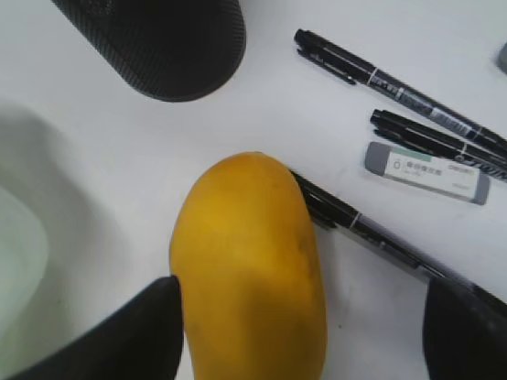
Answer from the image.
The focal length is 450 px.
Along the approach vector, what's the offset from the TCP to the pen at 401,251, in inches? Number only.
4

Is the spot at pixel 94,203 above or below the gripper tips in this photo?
above

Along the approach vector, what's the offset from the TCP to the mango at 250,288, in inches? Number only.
1

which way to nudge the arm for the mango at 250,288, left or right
left

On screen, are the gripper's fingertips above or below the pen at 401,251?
below

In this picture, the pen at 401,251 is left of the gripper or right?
right

